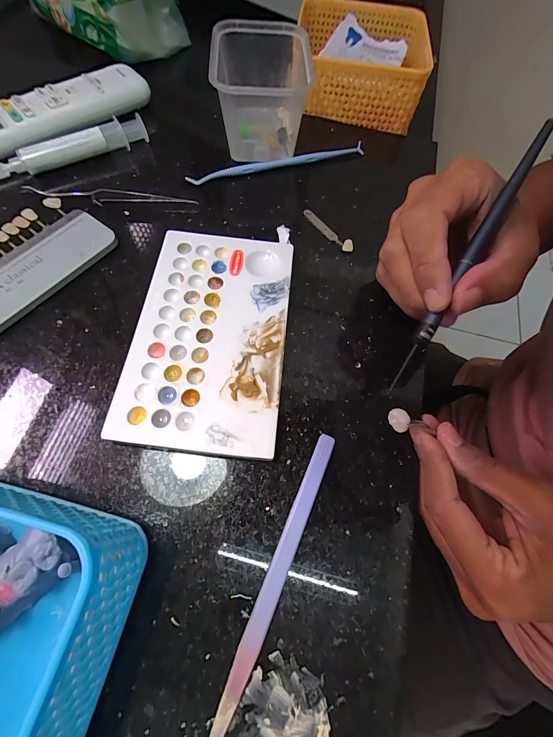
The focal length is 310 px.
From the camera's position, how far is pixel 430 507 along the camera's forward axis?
16.0cm

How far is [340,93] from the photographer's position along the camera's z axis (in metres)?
0.298

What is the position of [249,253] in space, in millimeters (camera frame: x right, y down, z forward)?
(-19, -83, 222)

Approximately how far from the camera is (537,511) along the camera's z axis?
15.3 cm

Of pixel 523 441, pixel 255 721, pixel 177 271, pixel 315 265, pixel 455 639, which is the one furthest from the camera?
pixel 455 639

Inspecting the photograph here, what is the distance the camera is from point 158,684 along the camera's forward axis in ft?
0.443

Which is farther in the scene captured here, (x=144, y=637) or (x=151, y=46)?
(x=151, y=46)

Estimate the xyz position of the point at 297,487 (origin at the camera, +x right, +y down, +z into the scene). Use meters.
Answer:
(0.011, 0.065, 0.170)

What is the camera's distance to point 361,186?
27.2 centimetres

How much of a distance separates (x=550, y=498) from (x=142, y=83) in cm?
44.7

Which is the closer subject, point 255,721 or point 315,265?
point 255,721

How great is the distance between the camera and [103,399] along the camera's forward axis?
18.4cm

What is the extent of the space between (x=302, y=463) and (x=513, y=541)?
108 millimetres

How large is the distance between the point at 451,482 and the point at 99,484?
186 millimetres

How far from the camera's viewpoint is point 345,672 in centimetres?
14.0

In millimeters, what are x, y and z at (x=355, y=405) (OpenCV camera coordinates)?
(49, 23, 193)

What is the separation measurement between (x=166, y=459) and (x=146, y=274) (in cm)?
13.3

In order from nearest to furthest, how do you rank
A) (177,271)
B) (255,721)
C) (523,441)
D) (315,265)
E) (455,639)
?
(255,721), (177,271), (315,265), (523,441), (455,639)

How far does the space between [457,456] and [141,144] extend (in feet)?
1.154

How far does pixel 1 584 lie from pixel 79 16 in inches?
21.08

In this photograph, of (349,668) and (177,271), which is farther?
(177,271)

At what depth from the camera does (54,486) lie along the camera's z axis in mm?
164

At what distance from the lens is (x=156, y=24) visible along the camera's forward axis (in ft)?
1.178
